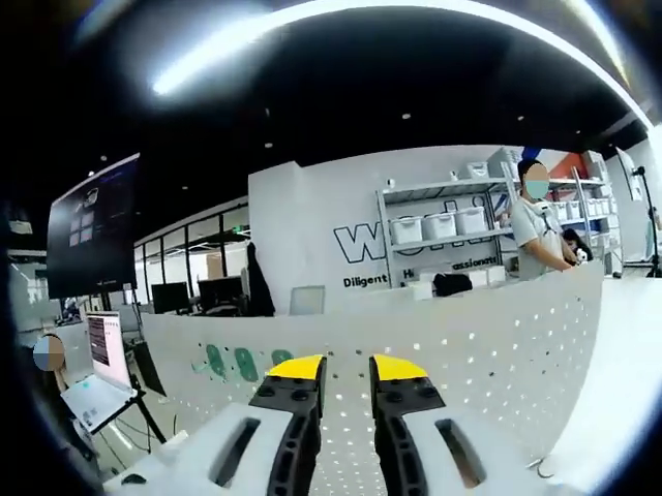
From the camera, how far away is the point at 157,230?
3.882m

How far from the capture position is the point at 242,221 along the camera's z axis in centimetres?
344.5

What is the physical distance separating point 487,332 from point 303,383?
171mm

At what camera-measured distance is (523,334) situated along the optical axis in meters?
0.150

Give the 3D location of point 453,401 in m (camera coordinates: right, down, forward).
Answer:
(0.110, 0.148, 0.162)

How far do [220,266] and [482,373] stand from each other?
4169mm

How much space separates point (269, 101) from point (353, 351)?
92.25 inches

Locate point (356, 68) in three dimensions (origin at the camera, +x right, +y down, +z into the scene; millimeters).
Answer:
(108, -1659, 1432)

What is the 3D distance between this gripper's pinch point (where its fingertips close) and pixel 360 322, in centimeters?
5.4

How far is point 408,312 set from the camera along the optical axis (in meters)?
0.174

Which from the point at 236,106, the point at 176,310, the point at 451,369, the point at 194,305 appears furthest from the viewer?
the point at 194,305

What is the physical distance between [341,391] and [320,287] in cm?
223.2

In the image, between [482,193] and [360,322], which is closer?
[360,322]

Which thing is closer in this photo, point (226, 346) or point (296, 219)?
point (226, 346)

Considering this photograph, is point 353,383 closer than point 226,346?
Yes

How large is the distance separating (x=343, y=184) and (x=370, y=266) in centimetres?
109.0

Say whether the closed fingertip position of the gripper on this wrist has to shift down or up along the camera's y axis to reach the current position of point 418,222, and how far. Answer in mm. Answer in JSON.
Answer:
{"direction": "up", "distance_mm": 357}

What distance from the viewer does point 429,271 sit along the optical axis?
2516 mm

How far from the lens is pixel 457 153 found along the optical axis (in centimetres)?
246.9

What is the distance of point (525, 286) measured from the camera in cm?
15.2

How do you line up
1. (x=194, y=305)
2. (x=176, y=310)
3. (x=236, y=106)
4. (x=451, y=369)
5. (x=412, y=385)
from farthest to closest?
(x=194, y=305)
(x=176, y=310)
(x=236, y=106)
(x=451, y=369)
(x=412, y=385)

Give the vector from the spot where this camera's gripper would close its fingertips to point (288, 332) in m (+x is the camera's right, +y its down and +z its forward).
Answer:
(-0.065, 0.019, 0.066)

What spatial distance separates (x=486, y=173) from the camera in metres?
2.041

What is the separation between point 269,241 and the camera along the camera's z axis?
2.696 metres

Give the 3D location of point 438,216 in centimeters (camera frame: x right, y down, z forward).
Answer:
(94.9, -37.9, 205.2)

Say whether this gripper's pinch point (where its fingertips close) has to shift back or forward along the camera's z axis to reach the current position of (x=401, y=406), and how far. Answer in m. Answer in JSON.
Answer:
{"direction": "back", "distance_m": 0.068}

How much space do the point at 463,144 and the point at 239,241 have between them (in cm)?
387.5
